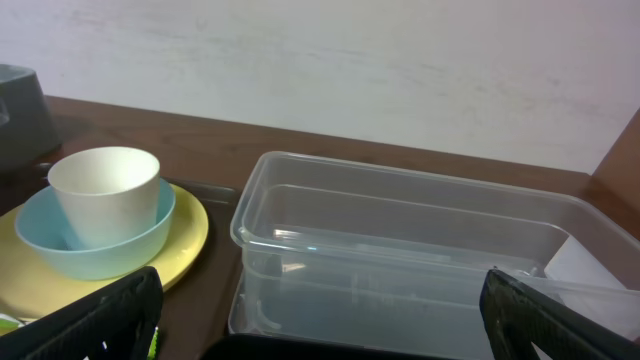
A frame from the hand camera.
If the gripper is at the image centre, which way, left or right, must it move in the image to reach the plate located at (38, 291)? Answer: Left
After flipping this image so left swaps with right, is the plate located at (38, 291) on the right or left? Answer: Right
